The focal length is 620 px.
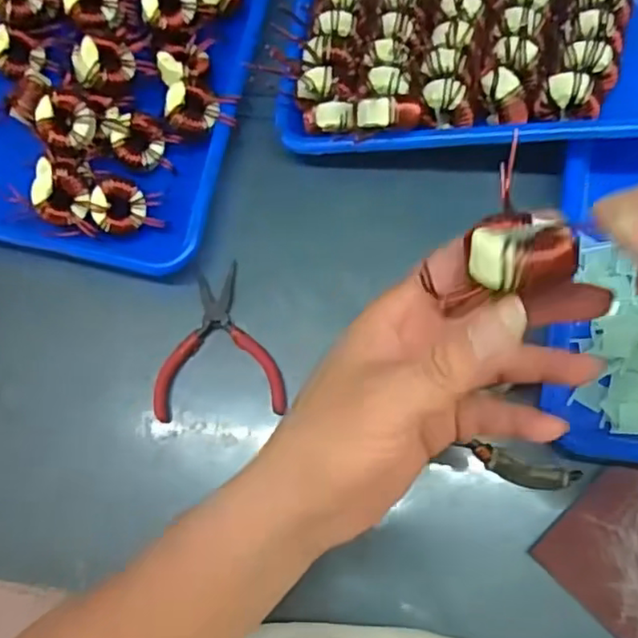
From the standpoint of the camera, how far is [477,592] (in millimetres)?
395

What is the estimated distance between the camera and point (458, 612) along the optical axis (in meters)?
0.394

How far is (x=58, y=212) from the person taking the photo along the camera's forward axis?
0.465 meters

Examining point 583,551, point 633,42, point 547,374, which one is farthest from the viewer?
point 633,42

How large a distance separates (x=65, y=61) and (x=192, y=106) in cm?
12.2

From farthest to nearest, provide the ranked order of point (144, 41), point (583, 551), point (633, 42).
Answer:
point (144, 41), point (633, 42), point (583, 551)

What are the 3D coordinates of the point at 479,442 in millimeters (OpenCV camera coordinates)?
(108, 85, 410)

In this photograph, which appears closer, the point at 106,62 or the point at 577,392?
the point at 577,392

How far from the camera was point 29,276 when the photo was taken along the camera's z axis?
0.485 metres

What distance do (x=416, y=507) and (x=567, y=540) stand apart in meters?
0.101

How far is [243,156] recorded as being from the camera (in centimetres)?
49.1

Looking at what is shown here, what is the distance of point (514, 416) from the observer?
28.3 cm

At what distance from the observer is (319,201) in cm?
49.5

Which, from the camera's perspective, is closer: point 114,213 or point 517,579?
point 517,579

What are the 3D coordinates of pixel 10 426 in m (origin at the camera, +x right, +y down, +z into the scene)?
(-0.241, 0.086, 0.477)

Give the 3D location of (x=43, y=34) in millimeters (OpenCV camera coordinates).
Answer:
(-221, -222, 538)

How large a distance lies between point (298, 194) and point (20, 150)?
228mm

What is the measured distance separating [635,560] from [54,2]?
0.600 m

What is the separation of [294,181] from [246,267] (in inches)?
3.01

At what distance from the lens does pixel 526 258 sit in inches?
9.24

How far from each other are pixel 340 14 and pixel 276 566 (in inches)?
14.83

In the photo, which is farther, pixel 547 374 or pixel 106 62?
pixel 106 62

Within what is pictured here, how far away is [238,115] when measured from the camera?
0.485 meters
